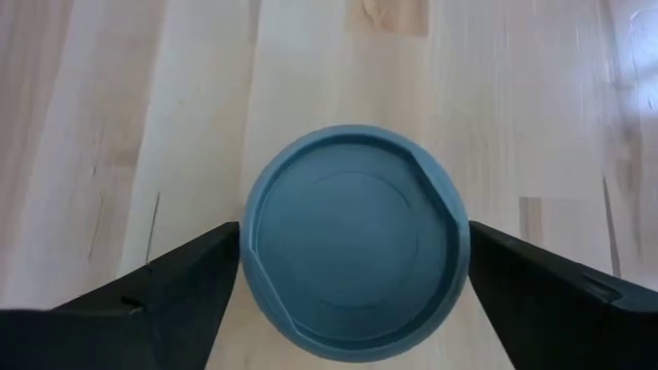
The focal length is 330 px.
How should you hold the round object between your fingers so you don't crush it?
Gently, by its sides.
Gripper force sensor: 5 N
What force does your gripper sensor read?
5 N
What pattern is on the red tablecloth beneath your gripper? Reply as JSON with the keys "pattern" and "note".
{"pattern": null, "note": "There is no red tablecloth; the surface is bare, pale wood."}
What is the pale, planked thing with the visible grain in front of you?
It is a wooden surface, such as a tabletop.
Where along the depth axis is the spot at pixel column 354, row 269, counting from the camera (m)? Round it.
about 0.09 m
